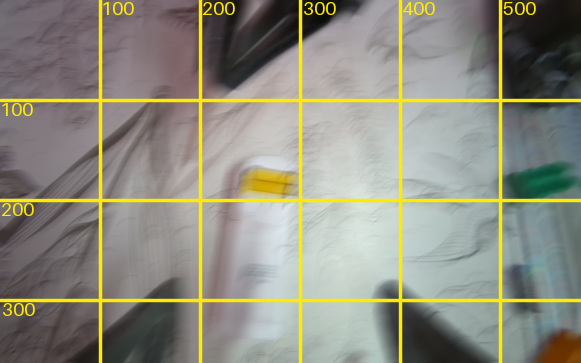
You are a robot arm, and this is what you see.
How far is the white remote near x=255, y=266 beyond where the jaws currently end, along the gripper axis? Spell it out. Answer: Six centimetres.
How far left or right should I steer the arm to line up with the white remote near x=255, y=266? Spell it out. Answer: Left by two centimetres.
